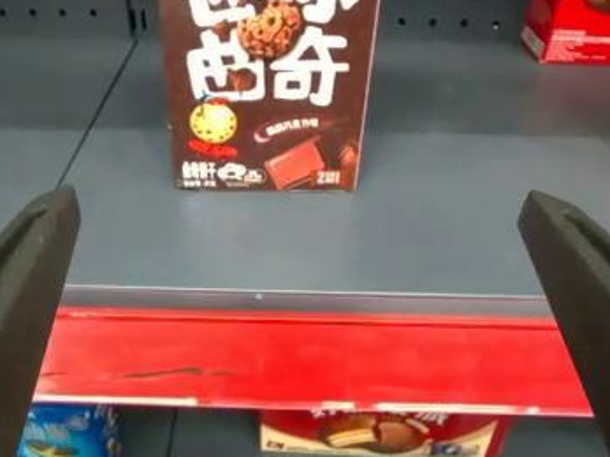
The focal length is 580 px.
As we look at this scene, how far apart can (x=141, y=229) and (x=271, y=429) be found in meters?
0.42

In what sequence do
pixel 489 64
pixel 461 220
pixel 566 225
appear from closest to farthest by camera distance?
1. pixel 566 225
2. pixel 461 220
3. pixel 489 64

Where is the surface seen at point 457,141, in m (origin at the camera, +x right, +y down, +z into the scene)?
(0.086, -0.050, 0.337)

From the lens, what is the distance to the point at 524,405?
0.24 metres

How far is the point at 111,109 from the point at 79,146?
4.6cm

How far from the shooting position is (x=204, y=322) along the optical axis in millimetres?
225

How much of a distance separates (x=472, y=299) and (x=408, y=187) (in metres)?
0.08

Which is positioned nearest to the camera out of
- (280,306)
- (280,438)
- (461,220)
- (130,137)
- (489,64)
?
(280,306)

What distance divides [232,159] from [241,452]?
0.45 meters

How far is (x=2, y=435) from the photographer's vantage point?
0.08 meters

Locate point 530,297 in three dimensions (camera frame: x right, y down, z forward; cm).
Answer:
(8.8, 2.8, 23.6)

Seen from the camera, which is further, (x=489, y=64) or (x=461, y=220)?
(x=489, y=64)

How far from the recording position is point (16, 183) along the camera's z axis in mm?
284

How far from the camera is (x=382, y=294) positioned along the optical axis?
9.17 inches

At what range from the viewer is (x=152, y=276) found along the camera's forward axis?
0.23 metres

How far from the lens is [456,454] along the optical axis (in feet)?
2.06

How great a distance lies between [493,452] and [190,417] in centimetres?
32.9

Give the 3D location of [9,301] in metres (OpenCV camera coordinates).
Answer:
(-0.045, 0.011, 0.085)

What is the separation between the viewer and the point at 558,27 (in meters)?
0.42

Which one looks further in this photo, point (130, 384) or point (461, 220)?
point (461, 220)

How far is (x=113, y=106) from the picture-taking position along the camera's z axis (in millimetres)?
357

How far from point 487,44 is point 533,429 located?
431 mm

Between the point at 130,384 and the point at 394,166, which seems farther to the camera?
the point at 394,166
